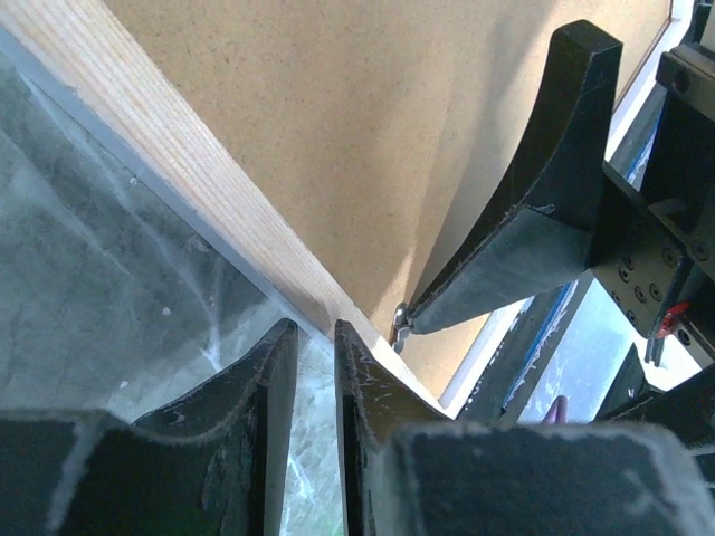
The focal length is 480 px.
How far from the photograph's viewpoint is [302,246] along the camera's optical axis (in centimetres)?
13.7

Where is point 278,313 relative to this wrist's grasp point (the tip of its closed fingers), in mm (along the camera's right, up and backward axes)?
(-14, 3, -16)

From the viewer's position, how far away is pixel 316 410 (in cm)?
20.2

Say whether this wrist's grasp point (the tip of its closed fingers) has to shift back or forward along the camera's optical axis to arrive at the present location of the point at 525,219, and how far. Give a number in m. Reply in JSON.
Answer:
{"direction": "forward", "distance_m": 0.021}

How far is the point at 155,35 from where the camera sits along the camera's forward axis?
9.9 centimetres

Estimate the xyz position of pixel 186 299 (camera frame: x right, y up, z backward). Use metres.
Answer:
(-0.049, -0.009, -0.135)

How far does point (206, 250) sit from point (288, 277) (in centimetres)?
2.5

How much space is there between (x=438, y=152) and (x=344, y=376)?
11.8 cm

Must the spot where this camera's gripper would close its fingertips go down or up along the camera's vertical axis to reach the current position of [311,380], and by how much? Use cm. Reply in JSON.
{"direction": "down", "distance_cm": 2.6}

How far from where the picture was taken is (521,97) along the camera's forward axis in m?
0.22

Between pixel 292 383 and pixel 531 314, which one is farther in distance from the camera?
pixel 531 314

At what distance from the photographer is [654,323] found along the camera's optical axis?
0.17 meters

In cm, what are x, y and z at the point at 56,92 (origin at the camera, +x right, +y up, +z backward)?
(-6.0, 3.5, -9.2)

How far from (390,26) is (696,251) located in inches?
4.35

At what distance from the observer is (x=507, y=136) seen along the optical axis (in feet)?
0.73

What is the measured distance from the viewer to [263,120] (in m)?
0.12

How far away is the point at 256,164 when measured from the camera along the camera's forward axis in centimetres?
12.7

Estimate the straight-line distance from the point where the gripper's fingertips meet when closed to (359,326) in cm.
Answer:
2.5

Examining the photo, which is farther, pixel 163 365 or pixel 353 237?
pixel 353 237

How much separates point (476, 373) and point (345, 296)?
0.14m

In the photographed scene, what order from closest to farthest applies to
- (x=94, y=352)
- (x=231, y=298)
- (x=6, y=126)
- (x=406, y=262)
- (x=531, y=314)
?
1. (x=6, y=126)
2. (x=94, y=352)
3. (x=231, y=298)
4. (x=406, y=262)
5. (x=531, y=314)

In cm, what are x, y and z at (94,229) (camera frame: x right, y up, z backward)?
(-6.2, 0.9, -11.0)

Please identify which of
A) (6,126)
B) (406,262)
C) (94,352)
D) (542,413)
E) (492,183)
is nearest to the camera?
(6,126)

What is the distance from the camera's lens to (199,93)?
10.6cm

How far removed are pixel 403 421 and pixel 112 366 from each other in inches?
3.47

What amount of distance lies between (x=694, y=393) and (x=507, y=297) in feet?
0.30
